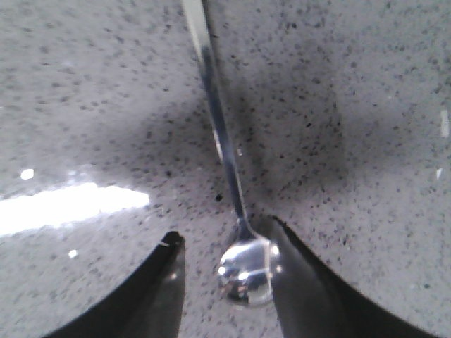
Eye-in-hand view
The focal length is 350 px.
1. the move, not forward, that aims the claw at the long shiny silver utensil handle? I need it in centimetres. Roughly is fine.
left: 0, up: 2
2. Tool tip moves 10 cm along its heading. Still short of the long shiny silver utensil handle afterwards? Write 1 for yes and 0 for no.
0
